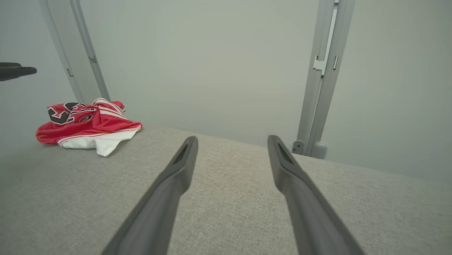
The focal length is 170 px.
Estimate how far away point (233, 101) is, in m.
0.625
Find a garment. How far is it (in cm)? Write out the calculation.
Pixel: (88, 128)
Edge pixels: (48, 116), (135, 133)
Span in the image = sqrt((135 - 48)**2 + (133 - 116)**2) = 89 px
Real span ~ 19.8 cm
Depth = focal length * real span / span in the image = 170 * 19.8 / 89 = 37.8 cm
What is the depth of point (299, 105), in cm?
53.6
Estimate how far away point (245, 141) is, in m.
0.674
